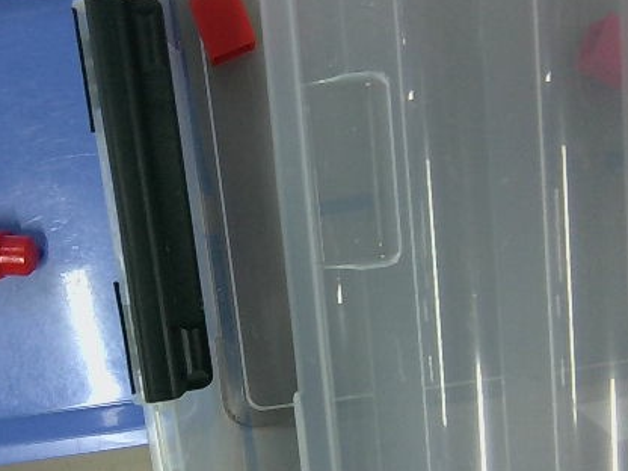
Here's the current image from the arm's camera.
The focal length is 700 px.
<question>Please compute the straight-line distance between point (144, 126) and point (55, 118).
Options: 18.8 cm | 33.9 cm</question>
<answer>18.8 cm</answer>
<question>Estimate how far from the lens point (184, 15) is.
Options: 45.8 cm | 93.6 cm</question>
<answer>45.8 cm</answer>
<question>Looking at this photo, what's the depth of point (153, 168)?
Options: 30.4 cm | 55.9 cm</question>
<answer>30.4 cm</answer>
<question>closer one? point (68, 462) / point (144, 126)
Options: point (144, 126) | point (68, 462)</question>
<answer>point (144, 126)</answer>
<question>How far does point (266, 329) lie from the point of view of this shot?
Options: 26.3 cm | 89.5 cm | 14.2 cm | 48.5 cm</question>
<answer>48.5 cm</answer>
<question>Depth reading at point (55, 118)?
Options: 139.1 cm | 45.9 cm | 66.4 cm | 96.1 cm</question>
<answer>45.9 cm</answer>
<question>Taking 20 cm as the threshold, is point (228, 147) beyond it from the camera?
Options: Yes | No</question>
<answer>Yes</answer>
